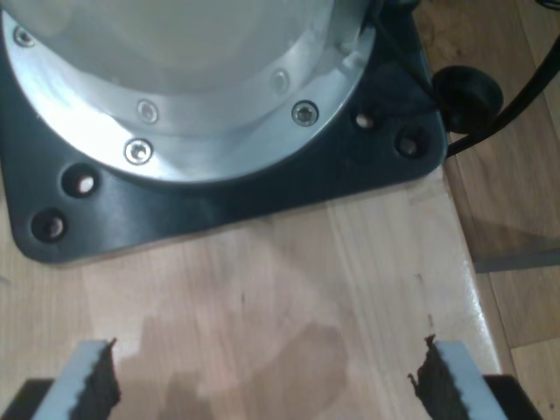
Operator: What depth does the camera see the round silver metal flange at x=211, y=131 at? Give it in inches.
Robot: 6.5 in
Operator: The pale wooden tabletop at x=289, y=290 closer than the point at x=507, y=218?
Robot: yes
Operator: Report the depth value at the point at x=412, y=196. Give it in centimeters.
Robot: 18.0 cm
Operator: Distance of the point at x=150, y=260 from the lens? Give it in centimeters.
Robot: 17.6 cm
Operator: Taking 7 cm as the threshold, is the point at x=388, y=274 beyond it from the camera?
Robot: yes
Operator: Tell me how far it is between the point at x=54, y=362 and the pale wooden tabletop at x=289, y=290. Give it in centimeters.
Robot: 7.8 cm
